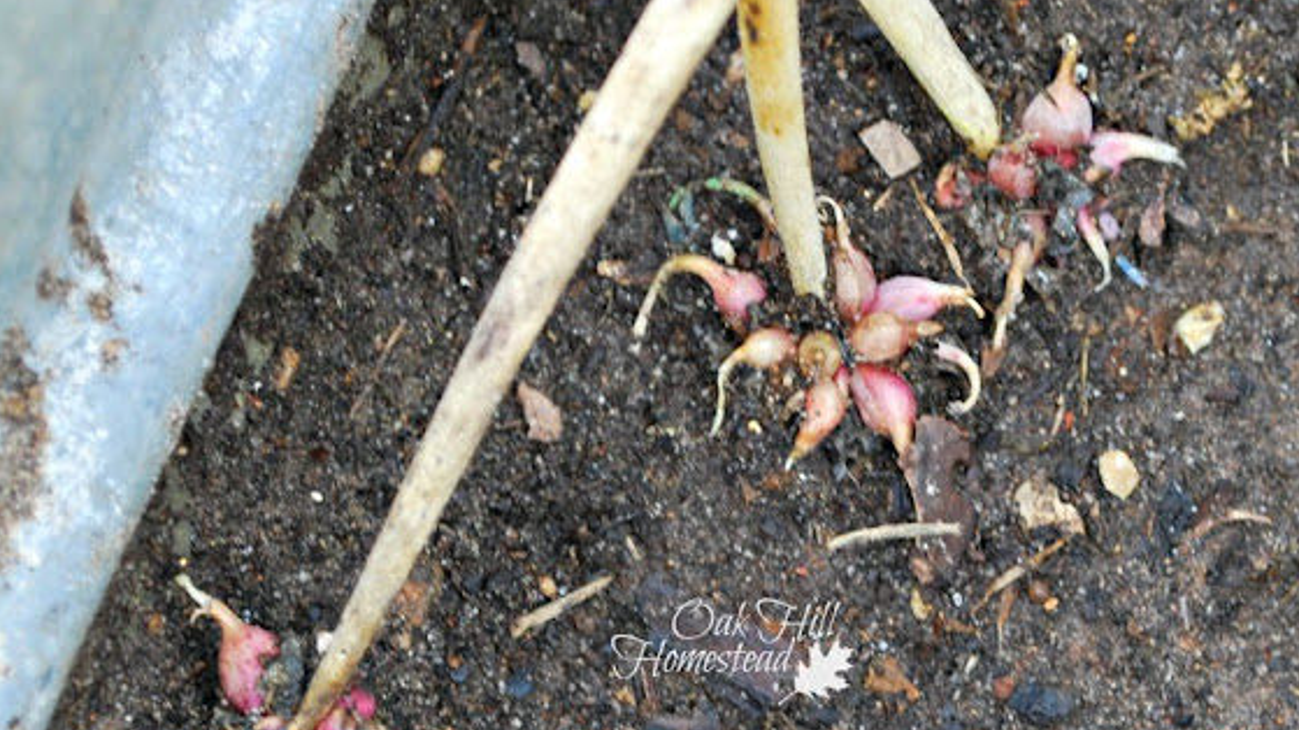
Looking at the picture, what's the actual width of the bit of straw @ (x=891, y=533)? Answer: 0.3 cm
What is the longest dimension of the bit of straw @ (x=891, y=533)? Answer: 2.2 cm
From end to end, how long is the twig on soil @ (x=445, y=98)? Answer: 2.9 cm
